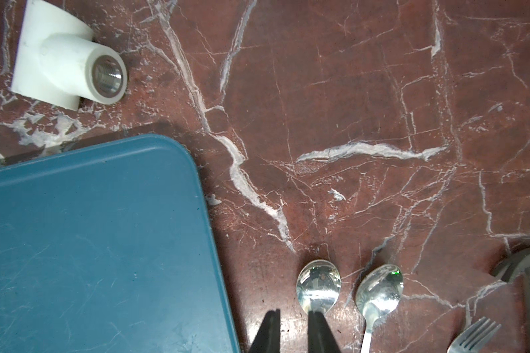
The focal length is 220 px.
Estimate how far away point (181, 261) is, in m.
0.186
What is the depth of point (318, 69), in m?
0.192
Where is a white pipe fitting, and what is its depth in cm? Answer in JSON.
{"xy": [66, 68], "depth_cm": 15.1}
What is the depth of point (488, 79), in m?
0.196
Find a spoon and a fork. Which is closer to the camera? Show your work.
Spoon: pixel (318, 283), depth ≈ 16.8 cm
Fork: pixel (464, 347), depth ≈ 19.8 cm
Compare the depths: 16.8 < 19.8
Closer to the camera: spoon
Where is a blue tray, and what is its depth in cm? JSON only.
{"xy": [106, 317], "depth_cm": 18.3}
